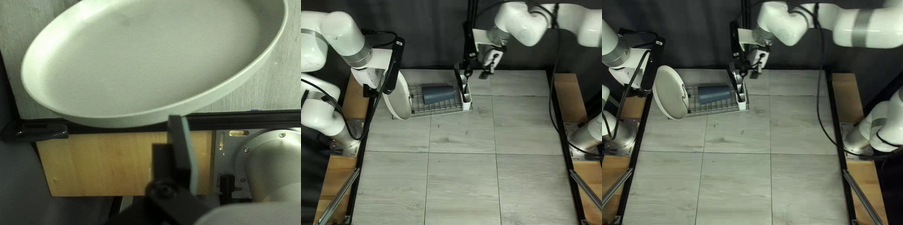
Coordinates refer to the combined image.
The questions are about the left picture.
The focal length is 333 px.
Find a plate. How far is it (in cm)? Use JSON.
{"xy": [153, 51], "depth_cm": 33.2}
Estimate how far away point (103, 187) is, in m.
0.588
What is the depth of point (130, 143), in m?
0.537
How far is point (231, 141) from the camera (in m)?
0.508
